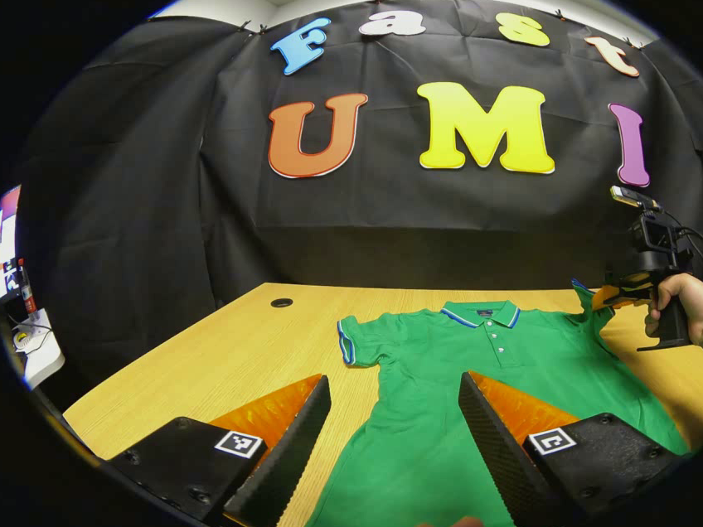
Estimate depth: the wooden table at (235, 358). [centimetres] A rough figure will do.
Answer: roughly 36 cm
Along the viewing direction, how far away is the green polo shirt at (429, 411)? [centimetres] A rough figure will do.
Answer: roughly 23 cm
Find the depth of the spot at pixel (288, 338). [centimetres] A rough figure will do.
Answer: roughly 43 cm
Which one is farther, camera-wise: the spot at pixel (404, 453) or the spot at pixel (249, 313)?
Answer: the spot at pixel (249, 313)
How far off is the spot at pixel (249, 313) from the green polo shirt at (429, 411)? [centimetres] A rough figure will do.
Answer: roughly 43 cm
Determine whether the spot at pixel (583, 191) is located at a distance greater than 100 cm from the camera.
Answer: no
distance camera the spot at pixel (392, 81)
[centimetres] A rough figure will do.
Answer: roughly 57 cm
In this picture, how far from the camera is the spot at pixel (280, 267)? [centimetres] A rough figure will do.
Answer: roughly 75 cm
